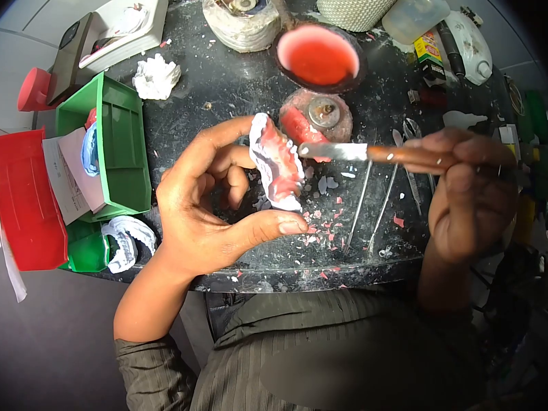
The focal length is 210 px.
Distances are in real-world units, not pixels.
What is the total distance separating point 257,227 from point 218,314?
34.7cm

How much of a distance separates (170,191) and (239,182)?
71 millimetres

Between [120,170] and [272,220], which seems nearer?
[272,220]

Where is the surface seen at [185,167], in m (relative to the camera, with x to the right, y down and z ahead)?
(-0.058, -0.026, 0.129)

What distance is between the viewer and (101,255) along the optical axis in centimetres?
23.5

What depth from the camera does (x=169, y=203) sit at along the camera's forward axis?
0.426 ft

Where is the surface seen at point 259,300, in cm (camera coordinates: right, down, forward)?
(-2.2, 15.6, 32.0)

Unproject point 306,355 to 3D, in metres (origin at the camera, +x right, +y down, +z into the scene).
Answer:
(0.045, 0.186, 0.213)

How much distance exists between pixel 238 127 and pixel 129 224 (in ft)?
0.661

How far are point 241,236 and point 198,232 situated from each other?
0.032 metres

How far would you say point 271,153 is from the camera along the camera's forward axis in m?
0.155

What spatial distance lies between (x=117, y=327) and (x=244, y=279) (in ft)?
0.734

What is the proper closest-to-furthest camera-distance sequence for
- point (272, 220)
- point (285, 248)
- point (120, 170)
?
1. point (272, 220)
2. point (120, 170)
3. point (285, 248)

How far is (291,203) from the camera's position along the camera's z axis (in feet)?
0.434

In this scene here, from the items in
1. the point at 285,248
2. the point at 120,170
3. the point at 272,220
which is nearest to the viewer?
the point at 272,220

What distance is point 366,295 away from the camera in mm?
293

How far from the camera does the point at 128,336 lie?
20.9 centimetres

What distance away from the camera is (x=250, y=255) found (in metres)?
0.260

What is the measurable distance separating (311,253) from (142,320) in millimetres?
236

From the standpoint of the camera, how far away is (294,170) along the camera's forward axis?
0.166m

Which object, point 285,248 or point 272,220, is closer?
point 272,220

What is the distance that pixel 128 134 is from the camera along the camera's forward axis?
200mm
